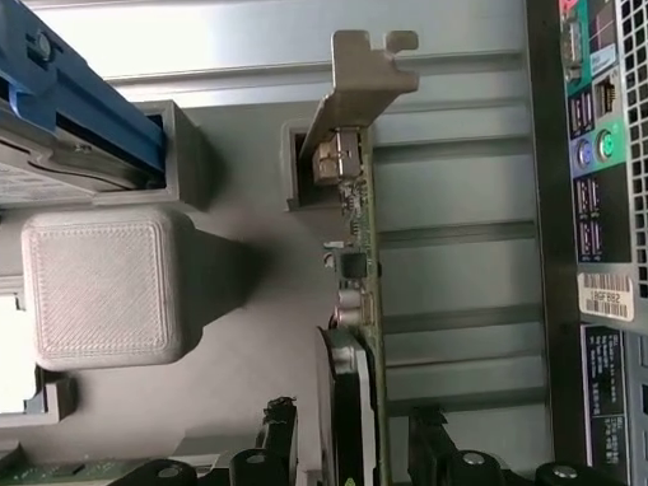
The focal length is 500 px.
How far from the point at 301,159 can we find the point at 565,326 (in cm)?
13.6

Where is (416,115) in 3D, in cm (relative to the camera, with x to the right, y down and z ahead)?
(4.3, -5.9, 23.5)

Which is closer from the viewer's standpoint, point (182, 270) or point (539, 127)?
point (182, 270)

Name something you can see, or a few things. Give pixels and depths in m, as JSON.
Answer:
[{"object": "grey block", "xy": [105, 284], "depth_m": 0.087}, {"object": "gpu", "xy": [353, 342], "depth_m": 0.158}]

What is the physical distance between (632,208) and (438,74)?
0.104m

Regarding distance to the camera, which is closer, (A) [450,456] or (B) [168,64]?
(A) [450,456]

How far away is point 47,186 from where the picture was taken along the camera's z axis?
169 mm

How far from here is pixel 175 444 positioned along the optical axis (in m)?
0.224

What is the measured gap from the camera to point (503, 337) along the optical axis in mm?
231

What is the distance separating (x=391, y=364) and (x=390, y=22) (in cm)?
15.9

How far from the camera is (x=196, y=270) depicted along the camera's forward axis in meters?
0.104

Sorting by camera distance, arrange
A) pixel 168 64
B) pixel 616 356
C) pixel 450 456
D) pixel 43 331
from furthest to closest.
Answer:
pixel 168 64 → pixel 616 356 → pixel 450 456 → pixel 43 331

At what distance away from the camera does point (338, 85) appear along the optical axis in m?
0.109

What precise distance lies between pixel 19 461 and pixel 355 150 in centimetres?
20.3

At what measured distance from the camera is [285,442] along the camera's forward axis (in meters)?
0.118

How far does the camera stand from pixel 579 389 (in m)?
0.217

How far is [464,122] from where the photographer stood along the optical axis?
0.770 ft

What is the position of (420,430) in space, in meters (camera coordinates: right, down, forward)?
(0.025, 0.049, 0.129)
